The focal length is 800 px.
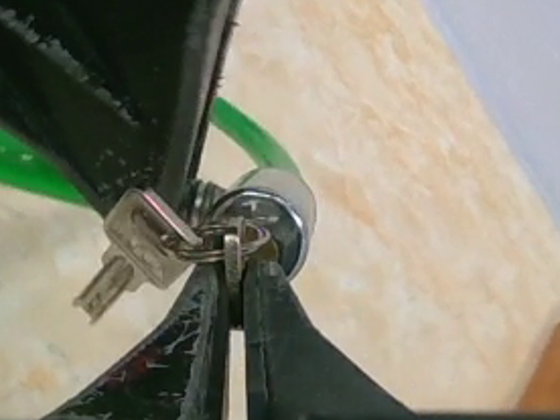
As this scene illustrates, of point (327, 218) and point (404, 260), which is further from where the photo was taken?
point (404, 260)

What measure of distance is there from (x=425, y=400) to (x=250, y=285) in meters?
0.352

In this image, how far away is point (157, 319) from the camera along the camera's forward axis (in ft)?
1.169

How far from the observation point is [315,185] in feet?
1.569

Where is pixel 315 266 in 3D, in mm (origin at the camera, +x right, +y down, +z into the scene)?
(20, 31, 445)

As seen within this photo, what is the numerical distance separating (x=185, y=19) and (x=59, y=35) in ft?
0.079

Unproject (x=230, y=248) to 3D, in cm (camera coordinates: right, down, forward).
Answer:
(-0.9, 0.7, 14.5)

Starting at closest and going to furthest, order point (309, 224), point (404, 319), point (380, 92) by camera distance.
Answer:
1. point (309, 224)
2. point (404, 319)
3. point (380, 92)

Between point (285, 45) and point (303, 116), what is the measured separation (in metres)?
0.056

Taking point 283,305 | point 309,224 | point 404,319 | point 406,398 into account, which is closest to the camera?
point 283,305

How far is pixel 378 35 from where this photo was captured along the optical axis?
2.039ft

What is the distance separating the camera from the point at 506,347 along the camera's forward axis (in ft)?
1.758

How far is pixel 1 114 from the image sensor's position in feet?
0.490

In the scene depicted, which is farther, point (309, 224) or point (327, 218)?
point (327, 218)

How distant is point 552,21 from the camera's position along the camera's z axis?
65.1cm

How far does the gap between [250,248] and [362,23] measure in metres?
0.497

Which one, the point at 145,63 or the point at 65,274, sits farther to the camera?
the point at 65,274

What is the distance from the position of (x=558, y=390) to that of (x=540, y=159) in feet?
0.812

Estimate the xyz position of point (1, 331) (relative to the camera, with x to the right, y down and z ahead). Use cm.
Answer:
(-10.7, 4.6, 30.5)

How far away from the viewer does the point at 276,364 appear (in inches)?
3.72

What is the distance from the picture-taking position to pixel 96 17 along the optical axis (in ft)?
0.436

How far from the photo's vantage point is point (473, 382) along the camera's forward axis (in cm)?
49.5

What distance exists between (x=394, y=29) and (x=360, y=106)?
12.5cm
